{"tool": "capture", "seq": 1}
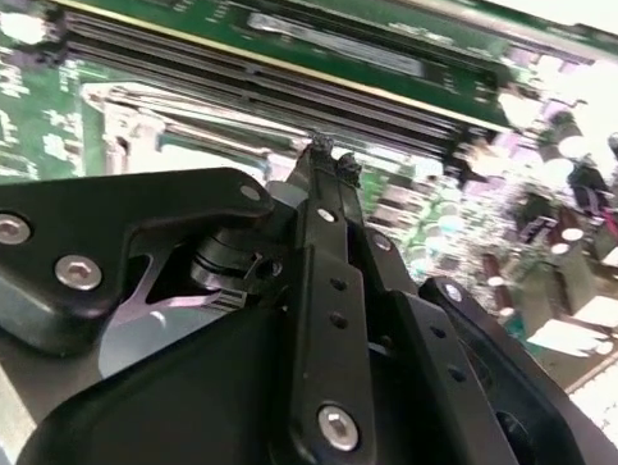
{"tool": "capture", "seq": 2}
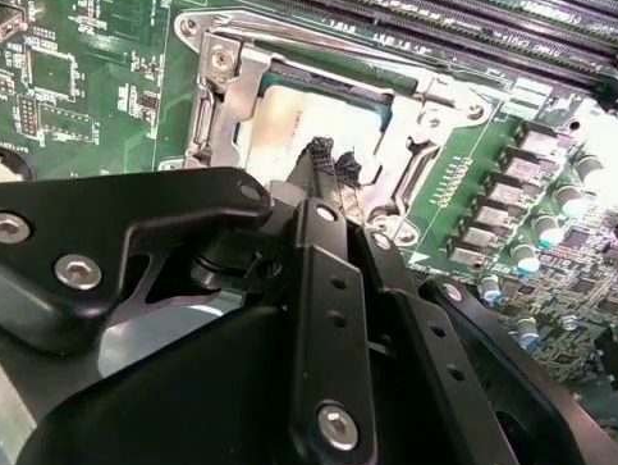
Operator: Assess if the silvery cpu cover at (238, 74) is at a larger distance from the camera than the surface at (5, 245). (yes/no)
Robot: yes
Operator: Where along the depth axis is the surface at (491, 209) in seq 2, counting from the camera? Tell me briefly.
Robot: Approximately 18.0 cm.
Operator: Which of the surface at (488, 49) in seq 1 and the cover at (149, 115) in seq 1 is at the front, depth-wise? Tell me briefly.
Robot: That would be the surface at (488, 49) in seq 1.
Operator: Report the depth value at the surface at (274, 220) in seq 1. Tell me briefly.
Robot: That's 11.7 cm.
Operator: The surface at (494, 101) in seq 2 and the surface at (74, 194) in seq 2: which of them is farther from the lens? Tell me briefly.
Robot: The surface at (494, 101) in seq 2.
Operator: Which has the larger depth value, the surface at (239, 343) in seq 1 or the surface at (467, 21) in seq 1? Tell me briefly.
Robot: The surface at (467, 21) in seq 1 is the more distant one.
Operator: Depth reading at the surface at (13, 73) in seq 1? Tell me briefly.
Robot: Estimated at 17.4 cm.
